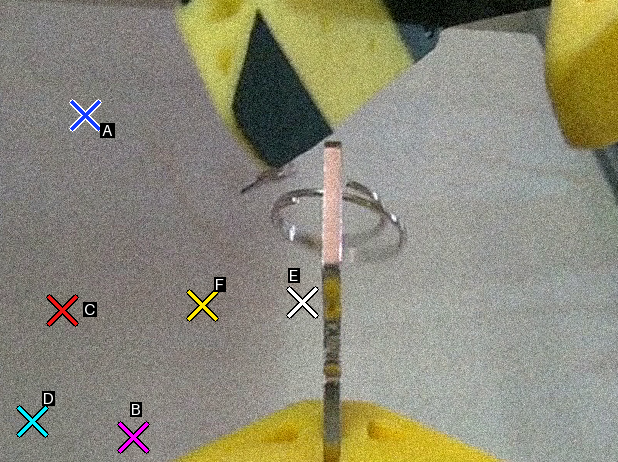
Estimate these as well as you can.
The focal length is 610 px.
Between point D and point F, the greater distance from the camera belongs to point F.
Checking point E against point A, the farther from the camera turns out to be point A.
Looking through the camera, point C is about 13.1 inches away.
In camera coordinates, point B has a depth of 11.3 inches.
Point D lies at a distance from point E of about 5.8 inches.
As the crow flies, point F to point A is 7.8 inches.
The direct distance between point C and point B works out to 3.4 inches.
